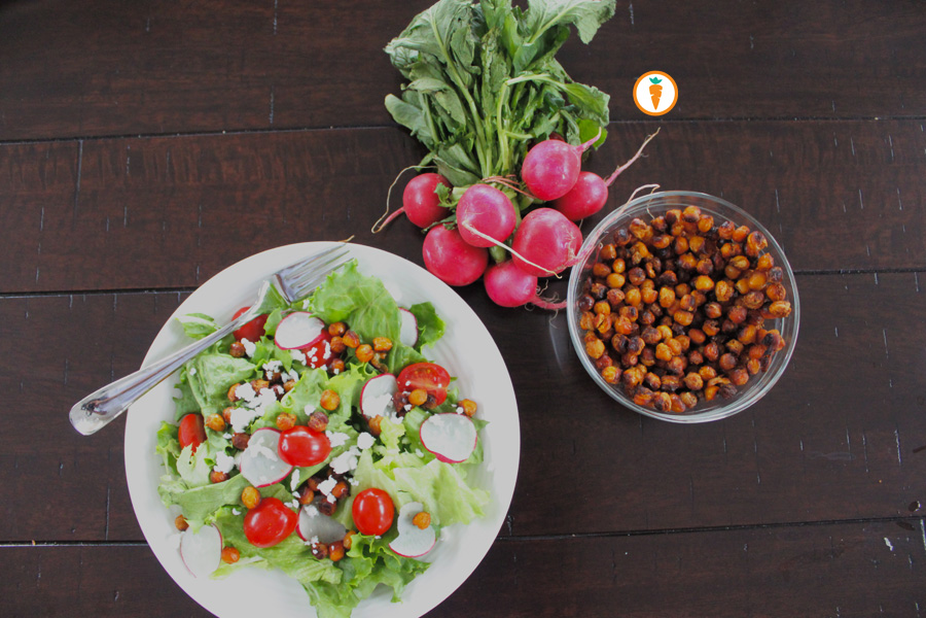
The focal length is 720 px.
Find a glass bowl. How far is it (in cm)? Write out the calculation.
Location: (720, 215)
Edge pixels: (613, 213), (761, 397)
Size in the image = sqrt((761 - 613)**2 + (397 - 213)**2) = 236 px
Real size ~ 13.9 cm
Distance from the camera = focal length * real size / size in the image = 720 * 13.9 / 236 = 42.4 cm
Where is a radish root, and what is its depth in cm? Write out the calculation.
Location: (506, 248)
Edge pixels: (462, 224), (559, 277)
Size in the image = sqrt((559 - 462)**2 + (277 - 224)**2) = 111 px
Real size ~ 5.9 cm
Distance from the camera = focal length * real size / size in the image = 720 * 5.9 / 111 = 38.3 cm
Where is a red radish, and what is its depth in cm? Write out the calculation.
Location: (592, 191)
Edge pixels: (563, 213), (659, 131)
Size in the image = sqrt((659 - 563)**2 + (213 - 131)**2) = 126 px
Real size ~ 7.4 cm
Distance from the camera = focal length * real size / size in the image = 720 * 7.4 / 126 = 42.3 cm
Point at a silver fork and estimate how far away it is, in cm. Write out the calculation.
Location: (161, 370)
Edge pixels: (74, 425), (346, 248)
Size in the image = sqrt((346 - 74)**2 + (425 - 248)**2) = 325 px
Real size ~ 17.0 cm
Distance from the camera = focal length * real size / size in the image = 720 * 17.0 / 325 = 37.7 cm
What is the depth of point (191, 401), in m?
0.392
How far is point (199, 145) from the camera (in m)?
0.454
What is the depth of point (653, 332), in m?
0.405
